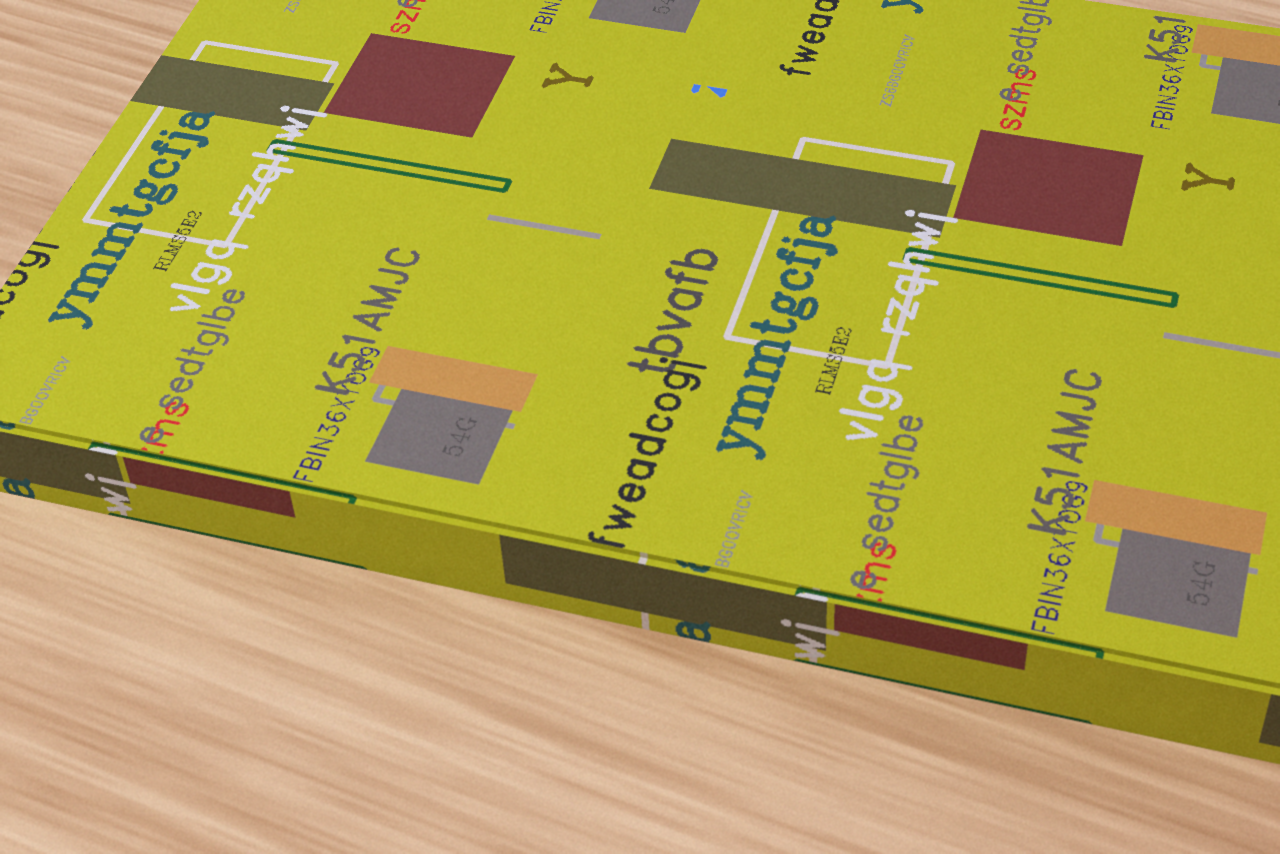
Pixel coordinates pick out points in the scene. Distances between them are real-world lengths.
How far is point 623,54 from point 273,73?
0.176 ft

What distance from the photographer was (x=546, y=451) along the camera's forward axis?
1.001 feet

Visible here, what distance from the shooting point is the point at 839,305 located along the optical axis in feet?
1.053

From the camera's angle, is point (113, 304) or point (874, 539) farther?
point (113, 304)

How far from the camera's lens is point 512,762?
0.290 m

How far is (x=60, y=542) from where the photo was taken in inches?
12.48

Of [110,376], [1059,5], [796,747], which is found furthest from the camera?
[1059,5]

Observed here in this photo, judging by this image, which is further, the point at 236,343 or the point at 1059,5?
the point at 1059,5

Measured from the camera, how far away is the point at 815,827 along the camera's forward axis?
28.1 centimetres

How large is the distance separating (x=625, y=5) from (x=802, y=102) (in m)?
0.036

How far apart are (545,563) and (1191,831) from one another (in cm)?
8.5

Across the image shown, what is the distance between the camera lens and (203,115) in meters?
0.354

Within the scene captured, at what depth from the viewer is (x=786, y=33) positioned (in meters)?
0.362

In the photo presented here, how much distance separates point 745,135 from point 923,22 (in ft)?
0.124

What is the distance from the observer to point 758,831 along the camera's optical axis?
281 mm

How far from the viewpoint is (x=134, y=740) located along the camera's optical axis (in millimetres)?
294

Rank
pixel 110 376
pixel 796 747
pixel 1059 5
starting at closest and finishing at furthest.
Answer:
pixel 796 747 < pixel 110 376 < pixel 1059 5

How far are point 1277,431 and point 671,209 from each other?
90 mm

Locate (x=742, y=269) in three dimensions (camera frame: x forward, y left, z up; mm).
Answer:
(327, -14, 22)

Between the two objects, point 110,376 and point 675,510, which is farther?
point 110,376

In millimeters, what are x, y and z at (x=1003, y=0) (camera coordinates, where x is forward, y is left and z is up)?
(365, -56, 66)

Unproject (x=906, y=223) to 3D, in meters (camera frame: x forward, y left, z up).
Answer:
(0.332, -0.037, 0.029)
